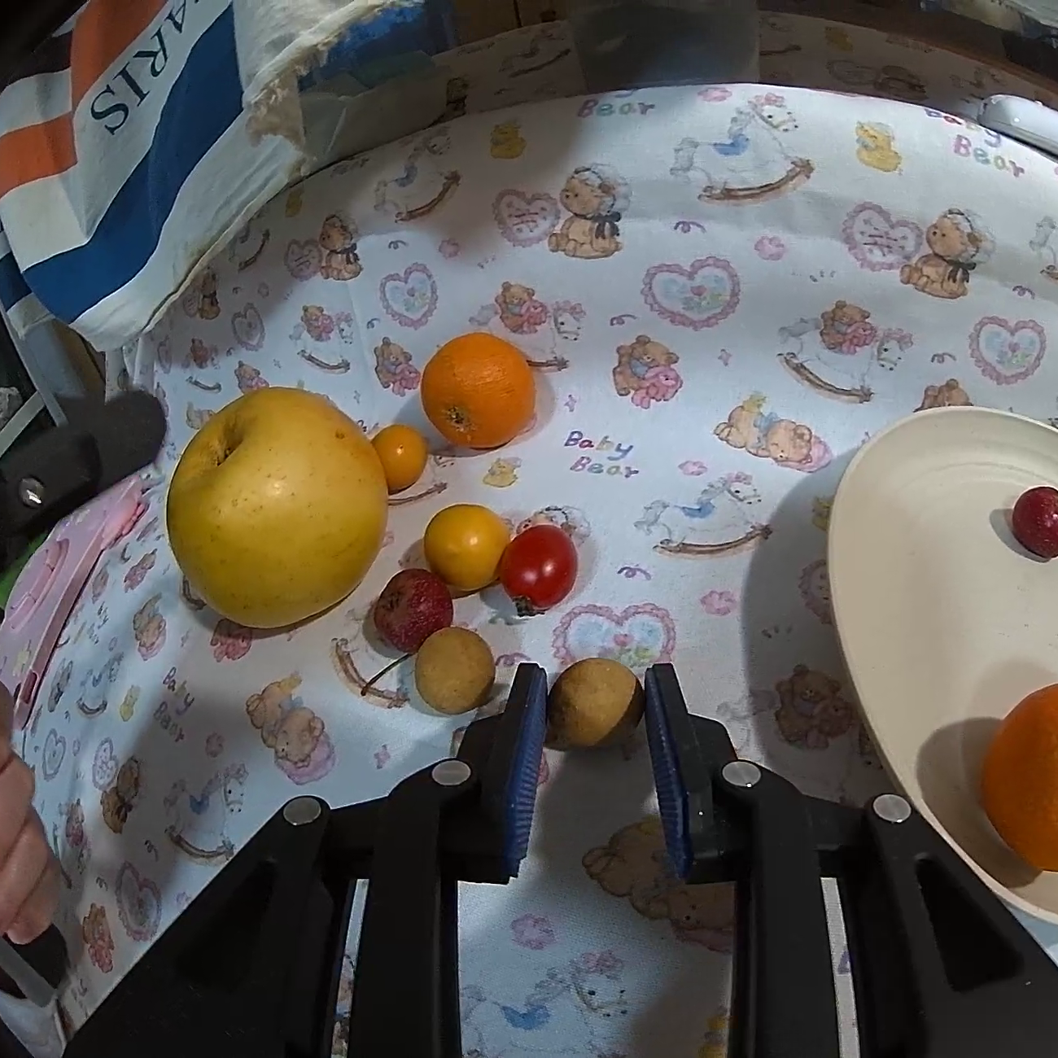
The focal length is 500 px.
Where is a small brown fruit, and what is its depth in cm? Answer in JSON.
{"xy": [593, 702], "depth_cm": 11.2}
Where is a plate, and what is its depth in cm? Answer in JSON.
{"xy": [905, 652], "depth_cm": 12.0}
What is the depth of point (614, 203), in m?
0.150
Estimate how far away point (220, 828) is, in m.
0.114
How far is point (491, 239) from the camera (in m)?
0.174
